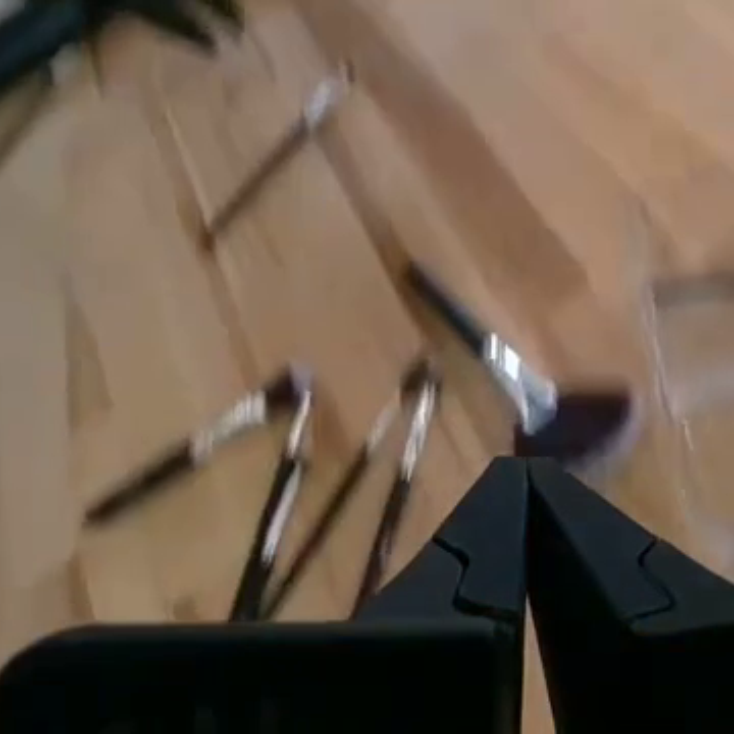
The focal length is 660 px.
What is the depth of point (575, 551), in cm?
7.3
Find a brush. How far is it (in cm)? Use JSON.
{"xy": [286, 388], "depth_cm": 35.2}
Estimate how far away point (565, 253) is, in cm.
33.5
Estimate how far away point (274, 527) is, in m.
0.325
